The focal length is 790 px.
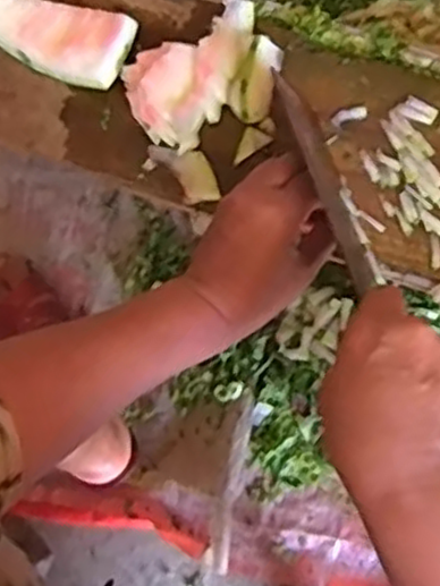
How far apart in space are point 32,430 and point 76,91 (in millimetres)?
296

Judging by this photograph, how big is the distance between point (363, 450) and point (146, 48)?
35.3cm

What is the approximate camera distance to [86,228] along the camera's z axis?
80.1 centimetres

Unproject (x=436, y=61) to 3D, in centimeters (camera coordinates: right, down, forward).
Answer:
(16.5, -17.7, 57.7)

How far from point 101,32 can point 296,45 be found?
0.472ft

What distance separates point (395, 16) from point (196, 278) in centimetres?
35.6

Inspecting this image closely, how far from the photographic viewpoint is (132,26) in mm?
572

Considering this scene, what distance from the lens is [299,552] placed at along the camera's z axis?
28.70 inches

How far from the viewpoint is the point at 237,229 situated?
1.585ft

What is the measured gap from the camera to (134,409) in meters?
0.762

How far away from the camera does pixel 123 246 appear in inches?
31.24

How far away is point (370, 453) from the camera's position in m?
0.357

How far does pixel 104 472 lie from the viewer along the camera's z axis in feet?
2.316

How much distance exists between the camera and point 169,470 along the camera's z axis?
2.458ft

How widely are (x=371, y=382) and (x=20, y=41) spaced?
0.374 m

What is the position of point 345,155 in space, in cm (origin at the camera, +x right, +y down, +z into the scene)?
(9.1, -10.0, 56.0)

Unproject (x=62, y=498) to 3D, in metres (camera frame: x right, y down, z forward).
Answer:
(-0.142, 0.187, 0.767)
